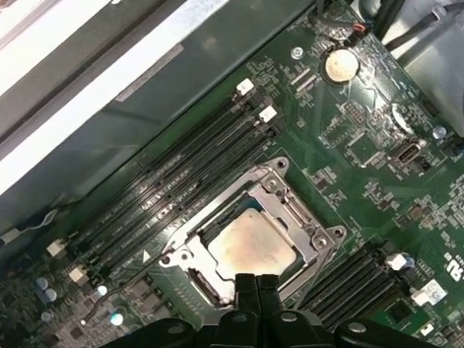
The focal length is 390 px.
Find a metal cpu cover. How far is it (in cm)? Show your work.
Pixel: (257, 230)
Edge pixels: (200, 290), (304, 203)
Span in pixels = sqrt((304 - 200)^2 + (290 - 203)^2) = 136 px
True span ≈ 8.3 cm
Distance = focal length * true span / span in pixels = 390 * 8.3 / 136 = 23.8 cm
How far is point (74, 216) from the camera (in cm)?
24.6
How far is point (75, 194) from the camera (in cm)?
22.6
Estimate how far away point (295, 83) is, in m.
0.243
